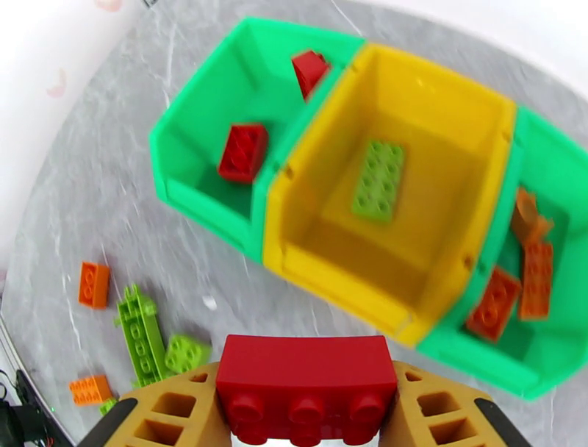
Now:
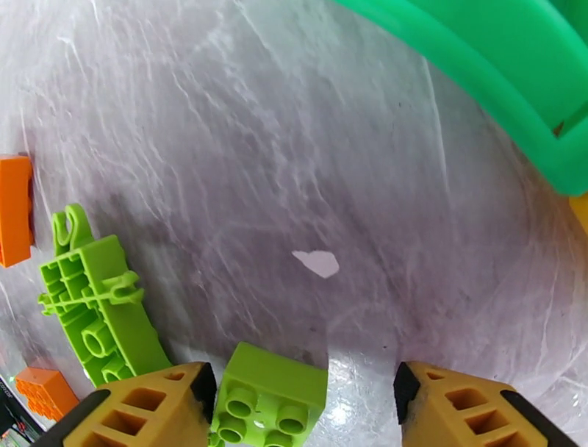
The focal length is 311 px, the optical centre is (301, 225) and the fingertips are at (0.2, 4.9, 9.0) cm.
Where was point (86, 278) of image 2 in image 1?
[138, 306]
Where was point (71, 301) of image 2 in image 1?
[130, 316]
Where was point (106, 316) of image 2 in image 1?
[144, 321]
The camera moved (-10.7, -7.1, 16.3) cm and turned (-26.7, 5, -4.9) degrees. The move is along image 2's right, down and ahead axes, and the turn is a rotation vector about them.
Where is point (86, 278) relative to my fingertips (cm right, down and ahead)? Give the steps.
Match in image 1: (138, 306)
Lens distortion: too large to triangulate
Depth by eye: about 8.2 cm
Right of the camera: about -7.2 cm
Down from the camera: about 1.8 cm
From the fingertips = (right, down, depth) - fingertips = (-7.2, 1.8, 8.2) - (0.2, 4.9, 9.0) = (-7.4, -3.1, -0.8) cm
Would closing now pinch that exact spot? no
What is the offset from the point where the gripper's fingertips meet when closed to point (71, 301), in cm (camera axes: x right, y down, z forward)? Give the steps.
Match in image 1: (130, 316)
Lens distortion: too large to triangulate
Depth by eye: about 7.8 cm
Right of the camera: about -7.7 cm
Down from the camera: about 2.5 cm
From the fingertips = (right, down, depth) - fingertips = (-7.7, 2.5, 7.8) - (0.2, 4.9, 9.0) = (-7.9, -2.4, -1.2) cm
Would closing now pinch that exact spot? no
